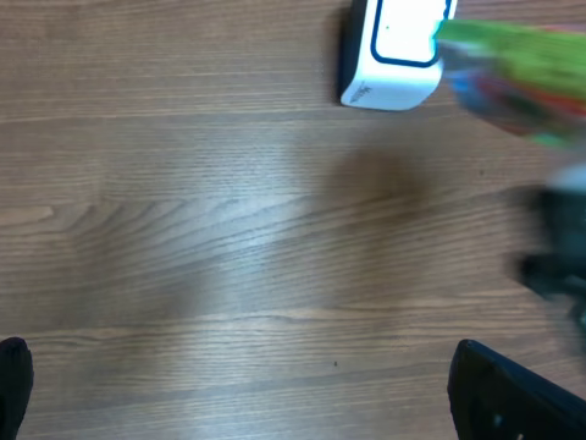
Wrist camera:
Query: What lateral offset do the fingertips have to make up to be aligned with the white barcode scanner at <388, 60>?
Result: Right 14.8 cm.
Query: The white barcode scanner at <388, 60> — how far ahead of the fingertips along the approach axis?
Result: ~34.0 cm.
Query: Compute the up-down displacement of the white barcode scanner at <388, 60> from the gripper's pointing axis in the gripper's frame.
Result: Up 4.4 cm.
